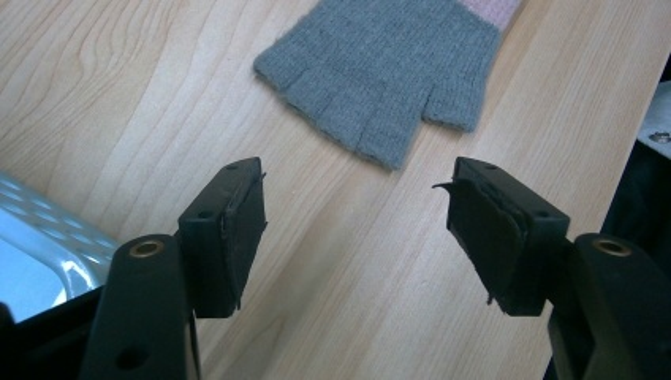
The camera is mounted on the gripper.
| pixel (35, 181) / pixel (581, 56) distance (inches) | 12.1 |
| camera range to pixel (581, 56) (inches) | 8.3 |
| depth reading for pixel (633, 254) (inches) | 2.7 |
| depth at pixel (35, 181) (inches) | 6.2 |
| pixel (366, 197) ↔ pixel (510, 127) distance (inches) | 3.7 |
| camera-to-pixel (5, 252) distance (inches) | 5.9 |
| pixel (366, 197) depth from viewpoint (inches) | 6.9 |
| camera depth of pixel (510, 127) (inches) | 7.7 |
